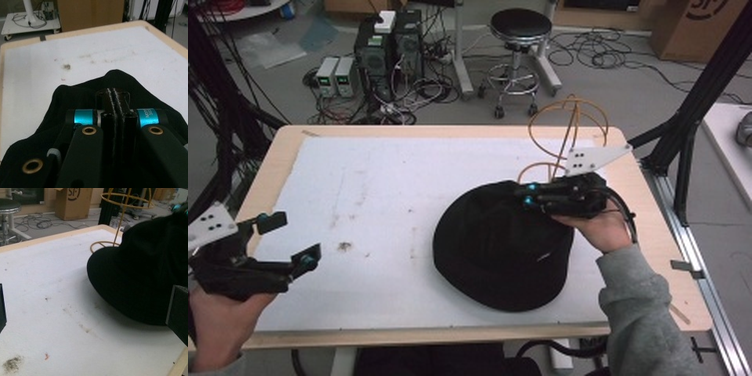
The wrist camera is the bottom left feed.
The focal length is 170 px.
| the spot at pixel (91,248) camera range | 62.4 cm |
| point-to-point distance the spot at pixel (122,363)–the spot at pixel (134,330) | 8.3 cm |
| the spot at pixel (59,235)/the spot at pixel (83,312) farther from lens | the spot at pixel (59,235) |
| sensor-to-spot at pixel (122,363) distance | 30.1 cm |
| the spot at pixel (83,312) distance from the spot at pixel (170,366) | 18.4 cm |
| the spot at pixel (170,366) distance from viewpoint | 31.8 cm |
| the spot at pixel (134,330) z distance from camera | 36.5 cm |
